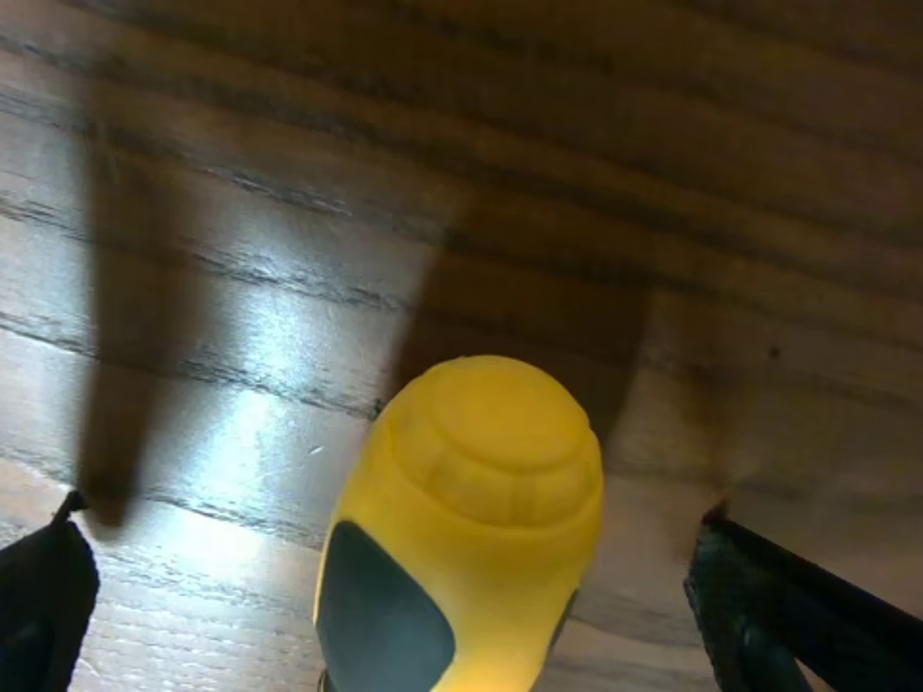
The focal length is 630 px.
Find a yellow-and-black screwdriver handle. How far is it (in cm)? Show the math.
Position in the image: (466, 519)
Endpoints: (338, 503), (586, 565)
Span in the image = √((586 - 338)² + (565 - 503)²) = 256 px
Actual span ≈ 2.8 cm
Depth = focal length × actual span / span in the image = 630 × 2.8 / 256 = 6.9 cm
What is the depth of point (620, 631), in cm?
10.9
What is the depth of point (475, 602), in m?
0.064
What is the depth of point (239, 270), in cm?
7.5
